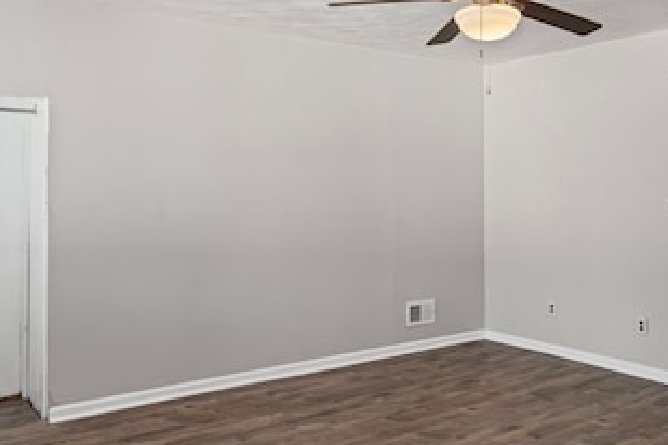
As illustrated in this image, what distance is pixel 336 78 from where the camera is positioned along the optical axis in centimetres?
537

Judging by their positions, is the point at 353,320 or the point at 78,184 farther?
the point at 353,320

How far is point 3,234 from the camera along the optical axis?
4868 millimetres

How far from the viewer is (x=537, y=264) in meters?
5.76

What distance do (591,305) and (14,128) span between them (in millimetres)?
4390

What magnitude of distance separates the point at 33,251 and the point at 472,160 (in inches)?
142

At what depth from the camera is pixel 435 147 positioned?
19.5 feet

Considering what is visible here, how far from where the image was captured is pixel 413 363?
17.9ft

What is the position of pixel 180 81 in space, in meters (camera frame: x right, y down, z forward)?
(-1.00, -0.94, 4.74)

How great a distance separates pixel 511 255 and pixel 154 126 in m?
3.20

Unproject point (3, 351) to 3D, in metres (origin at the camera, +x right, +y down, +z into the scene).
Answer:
(-2.21, 0.87, 4.91)

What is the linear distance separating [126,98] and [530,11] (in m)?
2.67

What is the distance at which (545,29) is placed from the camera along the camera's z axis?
15.6 ft

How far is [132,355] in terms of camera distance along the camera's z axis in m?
4.60

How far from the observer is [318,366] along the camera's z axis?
5322mm

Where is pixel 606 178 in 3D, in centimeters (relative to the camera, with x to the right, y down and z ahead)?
(212, -34, 516)

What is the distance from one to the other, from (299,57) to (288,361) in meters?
2.27

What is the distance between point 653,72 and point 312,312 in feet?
10.1

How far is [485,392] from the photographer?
4.64 meters

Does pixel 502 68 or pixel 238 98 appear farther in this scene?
pixel 502 68
